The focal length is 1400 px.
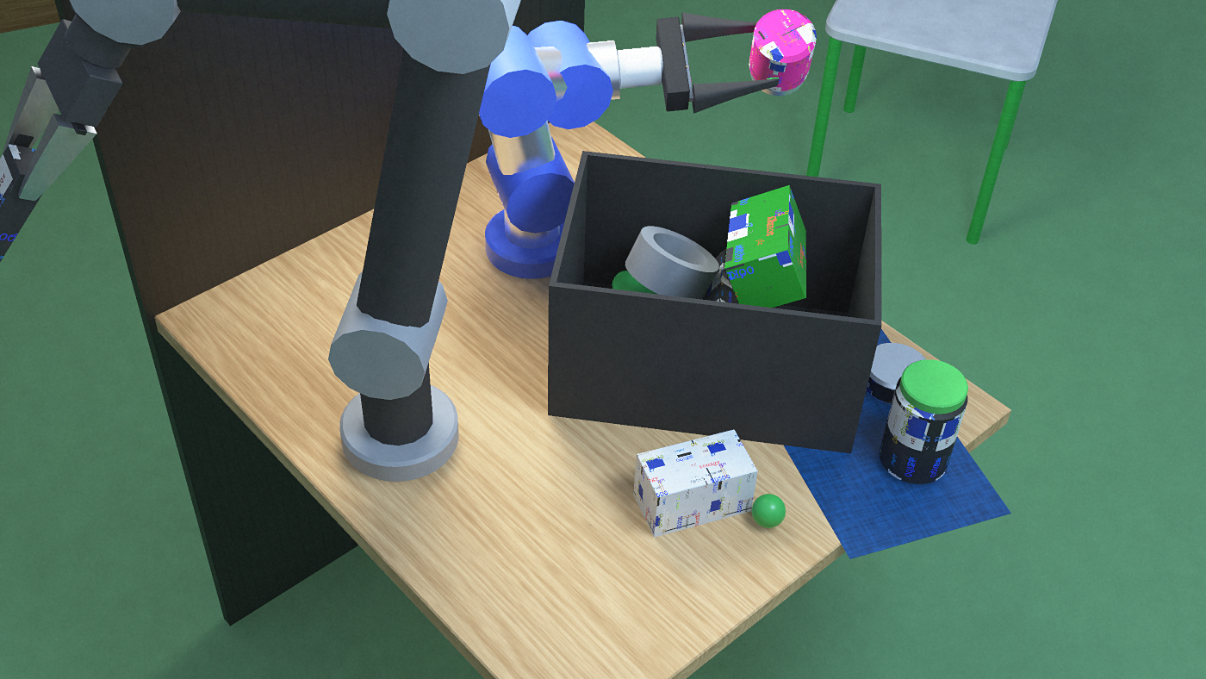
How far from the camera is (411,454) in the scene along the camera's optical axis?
166.2 cm

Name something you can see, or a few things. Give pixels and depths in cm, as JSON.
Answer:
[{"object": "box", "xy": [767, 250], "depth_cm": 161.8}, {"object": "jar", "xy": [923, 421], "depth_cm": 161.8}]

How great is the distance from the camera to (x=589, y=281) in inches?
76.20

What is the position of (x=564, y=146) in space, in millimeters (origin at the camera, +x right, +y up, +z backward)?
(-59, 298, -2163)

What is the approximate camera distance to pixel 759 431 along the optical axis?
5.665ft

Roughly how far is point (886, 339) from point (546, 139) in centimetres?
52.6

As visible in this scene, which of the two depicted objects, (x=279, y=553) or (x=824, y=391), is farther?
(x=279, y=553)

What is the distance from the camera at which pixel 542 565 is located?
5.238ft

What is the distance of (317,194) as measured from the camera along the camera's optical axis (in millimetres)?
1946

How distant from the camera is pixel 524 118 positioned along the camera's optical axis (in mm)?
1756

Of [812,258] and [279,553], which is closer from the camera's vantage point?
[812,258]

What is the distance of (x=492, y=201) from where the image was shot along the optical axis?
2061 millimetres

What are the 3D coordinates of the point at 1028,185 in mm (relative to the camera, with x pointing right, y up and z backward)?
(1001, 361, -3294)

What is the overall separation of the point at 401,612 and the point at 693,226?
94.4 centimetres

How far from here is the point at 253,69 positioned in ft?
5.748

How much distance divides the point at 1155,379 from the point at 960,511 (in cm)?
137.3

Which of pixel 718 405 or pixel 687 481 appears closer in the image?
pixel 687 481

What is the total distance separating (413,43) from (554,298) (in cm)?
44.2
